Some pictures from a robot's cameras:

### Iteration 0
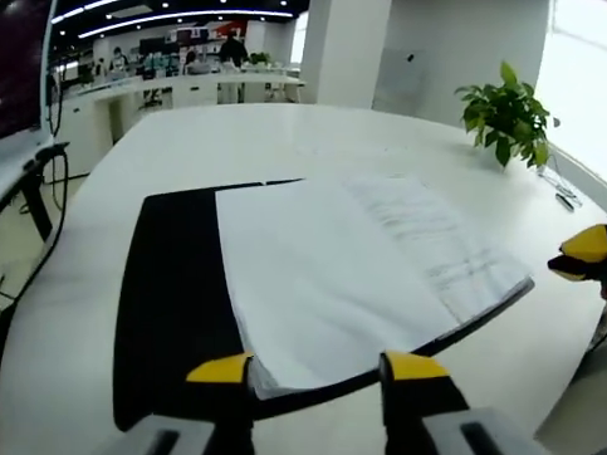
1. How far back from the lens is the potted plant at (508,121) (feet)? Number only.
2.0

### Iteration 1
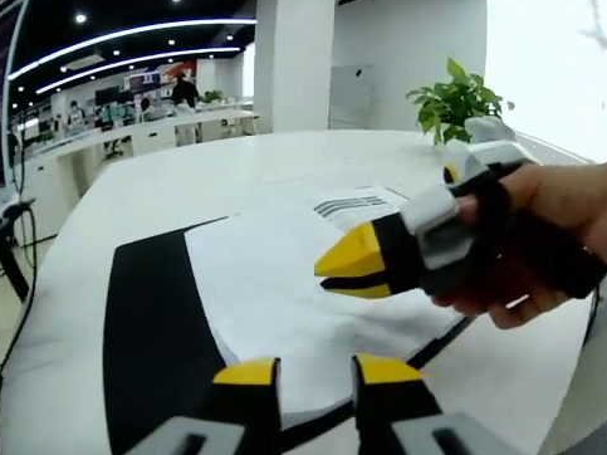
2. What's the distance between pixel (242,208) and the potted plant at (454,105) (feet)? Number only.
2.6
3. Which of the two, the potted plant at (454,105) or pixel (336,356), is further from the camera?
potted plant at (454,105)
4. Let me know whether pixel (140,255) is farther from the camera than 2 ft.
no
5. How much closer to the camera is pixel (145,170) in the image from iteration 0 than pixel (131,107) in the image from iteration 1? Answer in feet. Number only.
11.5

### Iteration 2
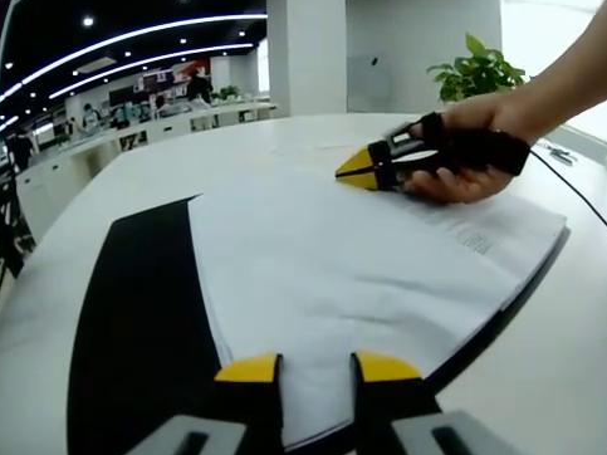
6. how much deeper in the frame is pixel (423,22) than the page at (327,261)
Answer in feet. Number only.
6.2
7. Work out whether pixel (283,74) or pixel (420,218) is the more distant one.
pixel (283,74)
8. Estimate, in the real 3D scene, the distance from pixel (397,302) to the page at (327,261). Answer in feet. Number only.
0.2
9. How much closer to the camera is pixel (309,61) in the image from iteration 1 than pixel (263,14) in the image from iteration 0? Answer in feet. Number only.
8.3
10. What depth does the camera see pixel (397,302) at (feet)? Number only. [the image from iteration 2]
0.5
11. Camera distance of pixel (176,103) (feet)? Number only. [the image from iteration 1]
11.8
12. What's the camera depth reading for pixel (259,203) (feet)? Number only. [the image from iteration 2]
0.9
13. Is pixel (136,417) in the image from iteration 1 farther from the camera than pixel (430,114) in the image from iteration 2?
no
